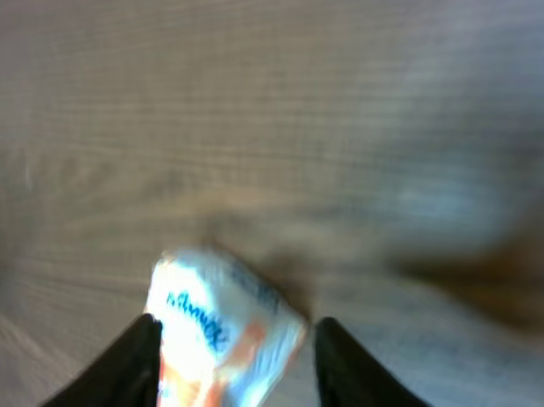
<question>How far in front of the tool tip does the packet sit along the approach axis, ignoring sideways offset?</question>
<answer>Around 0.7 inches</answer>
